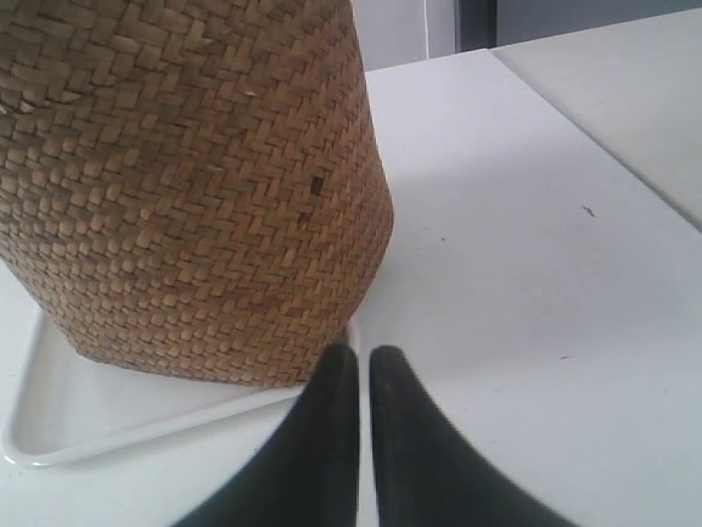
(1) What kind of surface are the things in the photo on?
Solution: They are on a plain, smooth white surface.
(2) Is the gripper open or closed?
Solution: Nearly closed
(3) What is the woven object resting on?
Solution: The brown woven basket is on a white tray.
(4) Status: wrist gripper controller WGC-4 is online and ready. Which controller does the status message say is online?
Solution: WGC-4
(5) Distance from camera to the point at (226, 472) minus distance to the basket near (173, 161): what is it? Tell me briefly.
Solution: The extra depth of the point at (226, 472) over the basket near (173, 161) is 6.7 centimetres.
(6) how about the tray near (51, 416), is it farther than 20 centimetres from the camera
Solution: yes
